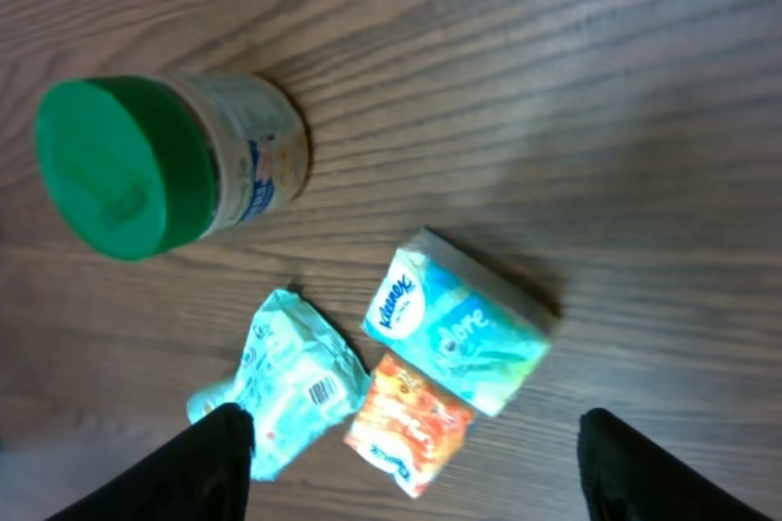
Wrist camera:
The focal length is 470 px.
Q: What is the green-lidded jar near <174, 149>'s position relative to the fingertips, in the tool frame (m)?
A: 0.086 m left, 0.039 m up, 0.088 m forward.
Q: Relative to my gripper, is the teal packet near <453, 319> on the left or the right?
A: Right.
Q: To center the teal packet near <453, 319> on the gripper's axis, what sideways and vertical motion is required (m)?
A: 0.011 m right, 0.032 m down.
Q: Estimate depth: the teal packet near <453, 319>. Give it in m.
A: About 0.193 m.
